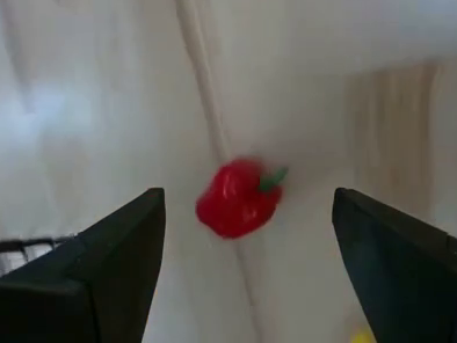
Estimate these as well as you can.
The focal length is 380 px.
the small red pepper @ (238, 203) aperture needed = 2.6 centimetres
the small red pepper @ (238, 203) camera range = 14.1 centimetres
